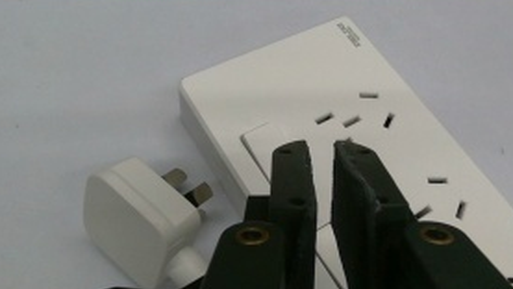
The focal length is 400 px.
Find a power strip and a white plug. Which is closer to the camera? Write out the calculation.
Power strip: at (315, 89), depth ≈ 16.3 cm
White plug: at (141, 217), depth ≈ 11.9 cm
Compare the depths: 11.9 < 16.3
Closer: white plug
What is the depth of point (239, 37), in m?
0.20
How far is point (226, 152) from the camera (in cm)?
14.5
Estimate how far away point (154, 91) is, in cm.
18.0
